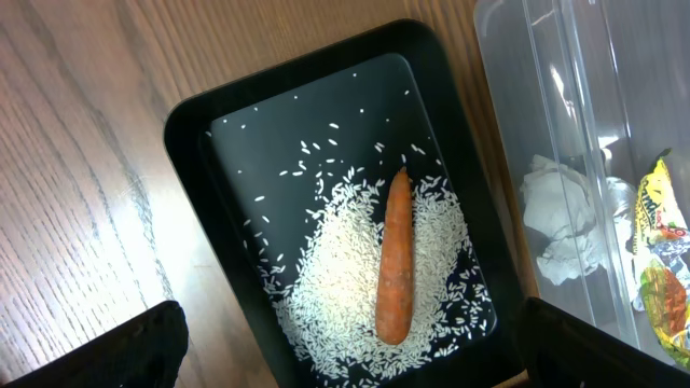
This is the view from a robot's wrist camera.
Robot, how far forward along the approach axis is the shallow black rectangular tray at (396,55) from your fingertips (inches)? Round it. 8 in.
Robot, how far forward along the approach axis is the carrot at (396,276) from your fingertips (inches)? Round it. 5 in.
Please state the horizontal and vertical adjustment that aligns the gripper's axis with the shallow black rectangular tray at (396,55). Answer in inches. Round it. Right: 1 in, up: 2 in.
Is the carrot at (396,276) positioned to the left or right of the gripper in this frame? Right.
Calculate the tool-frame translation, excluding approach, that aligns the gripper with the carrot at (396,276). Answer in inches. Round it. Right: 1 in, down: 4 in.
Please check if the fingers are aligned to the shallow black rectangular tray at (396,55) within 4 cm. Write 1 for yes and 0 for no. 0
